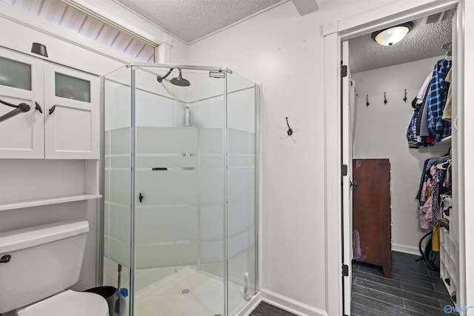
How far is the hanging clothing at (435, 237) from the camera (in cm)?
242.4
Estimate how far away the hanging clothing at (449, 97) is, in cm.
147.8
